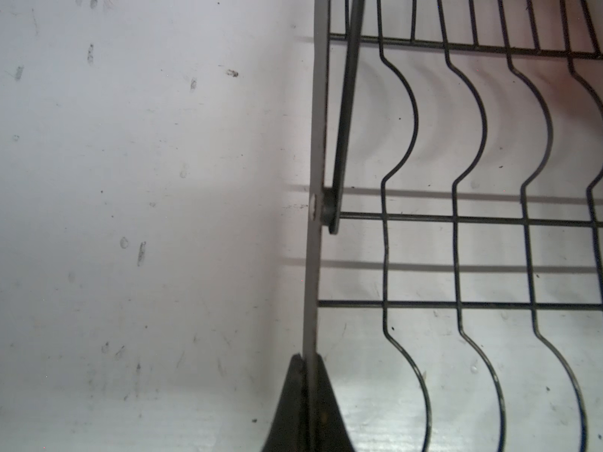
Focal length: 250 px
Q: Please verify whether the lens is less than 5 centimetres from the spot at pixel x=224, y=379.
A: No.
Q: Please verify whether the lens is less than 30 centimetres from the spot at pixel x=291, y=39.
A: Yes.
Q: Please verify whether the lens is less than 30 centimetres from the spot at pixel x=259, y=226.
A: Yes.
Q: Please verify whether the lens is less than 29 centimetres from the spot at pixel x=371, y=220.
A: Yes.
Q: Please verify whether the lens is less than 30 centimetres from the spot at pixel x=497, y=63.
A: Yes.
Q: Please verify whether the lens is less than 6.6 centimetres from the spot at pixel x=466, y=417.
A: No.
